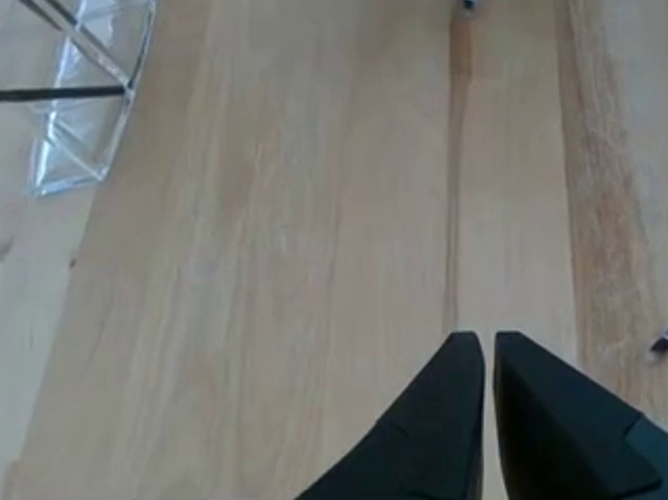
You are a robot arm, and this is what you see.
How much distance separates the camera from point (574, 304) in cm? 22.4 cm
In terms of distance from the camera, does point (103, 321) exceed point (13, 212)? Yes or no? no
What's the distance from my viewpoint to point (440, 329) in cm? 24.2 cm
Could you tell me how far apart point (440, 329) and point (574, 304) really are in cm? 4.8 cm
